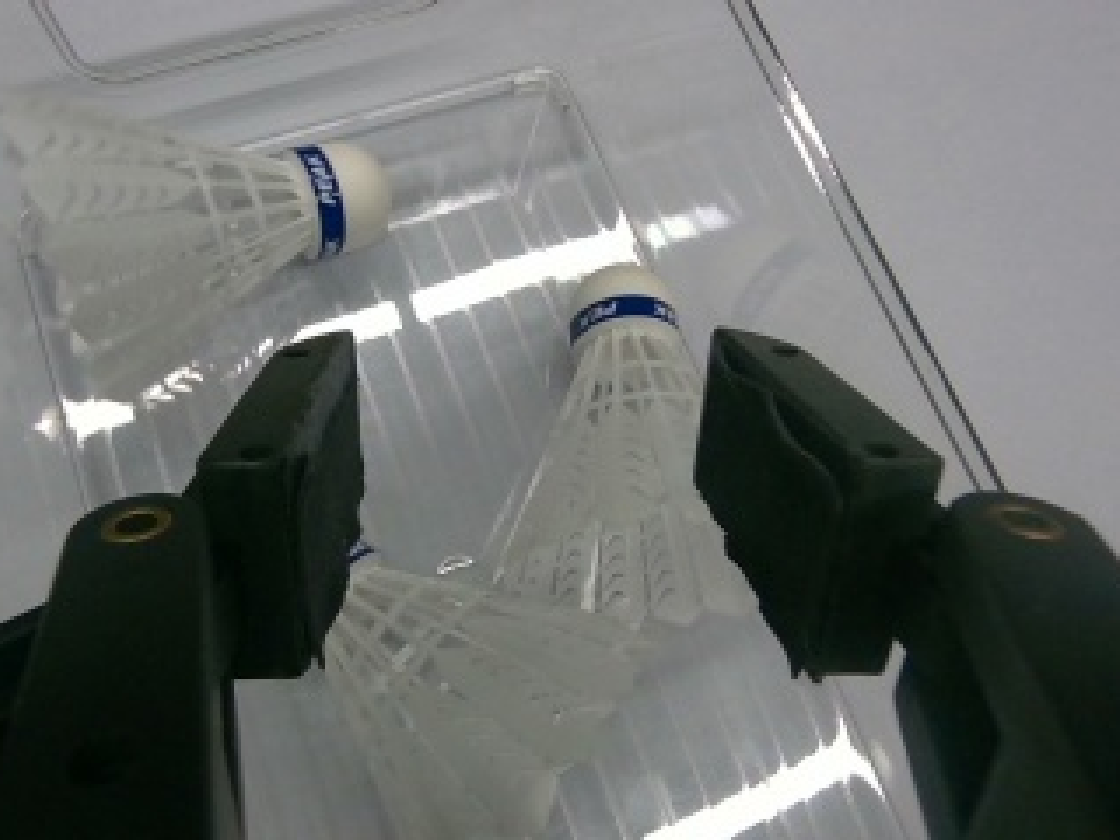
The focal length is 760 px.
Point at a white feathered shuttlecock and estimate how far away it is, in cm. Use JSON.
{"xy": [176, 218], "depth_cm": 16.2}
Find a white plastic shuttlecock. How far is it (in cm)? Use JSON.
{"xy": [481, 673], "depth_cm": 12.6}
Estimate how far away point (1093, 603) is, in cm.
6.3
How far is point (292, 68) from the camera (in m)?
0.21
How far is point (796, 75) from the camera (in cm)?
22.8
